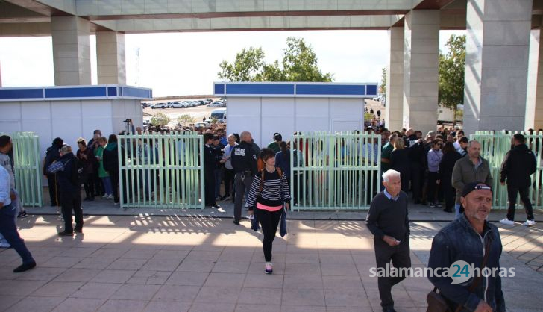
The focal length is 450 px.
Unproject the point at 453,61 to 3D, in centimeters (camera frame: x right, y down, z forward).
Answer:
(1644, -850, 4038)

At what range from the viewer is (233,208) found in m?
10.0

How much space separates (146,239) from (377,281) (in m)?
4.27

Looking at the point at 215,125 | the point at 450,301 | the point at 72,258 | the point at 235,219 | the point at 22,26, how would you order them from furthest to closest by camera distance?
the point at 22,26 > the point at 215,125 > the point at 235,219 > the point at 72,258 > the point at 450,301

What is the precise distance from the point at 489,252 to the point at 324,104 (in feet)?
33.5

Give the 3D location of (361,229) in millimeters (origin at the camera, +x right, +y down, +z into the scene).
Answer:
(1760, 1439, 8773)

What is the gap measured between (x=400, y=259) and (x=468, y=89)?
1150 centimetres

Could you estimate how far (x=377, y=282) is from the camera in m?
6.01

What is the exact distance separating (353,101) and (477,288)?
10.3 m

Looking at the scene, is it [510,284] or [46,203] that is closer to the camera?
[510,284]

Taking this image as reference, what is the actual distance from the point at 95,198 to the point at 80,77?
11.9 metres

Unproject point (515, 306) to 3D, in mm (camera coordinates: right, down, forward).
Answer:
(2863, 1761, 5250)

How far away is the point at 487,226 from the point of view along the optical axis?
3275 mm

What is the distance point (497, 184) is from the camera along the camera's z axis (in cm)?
1023

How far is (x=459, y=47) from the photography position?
41094 mm

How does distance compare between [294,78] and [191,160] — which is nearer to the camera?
[191,160]

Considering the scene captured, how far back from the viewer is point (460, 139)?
1041 cm

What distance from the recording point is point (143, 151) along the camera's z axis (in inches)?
408

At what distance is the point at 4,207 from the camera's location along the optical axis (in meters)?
6.27

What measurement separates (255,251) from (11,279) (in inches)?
139

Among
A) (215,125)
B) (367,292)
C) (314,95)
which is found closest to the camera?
(367,292)

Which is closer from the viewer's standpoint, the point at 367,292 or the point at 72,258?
the point at 367,292

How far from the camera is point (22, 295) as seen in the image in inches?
222
